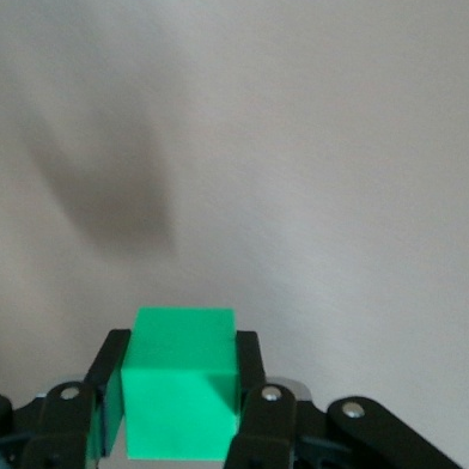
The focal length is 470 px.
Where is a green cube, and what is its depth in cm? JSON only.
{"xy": [180, 364], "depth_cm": 12.9}
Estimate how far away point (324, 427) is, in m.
0.11
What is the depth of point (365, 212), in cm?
23.1
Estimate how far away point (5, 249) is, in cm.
21.8
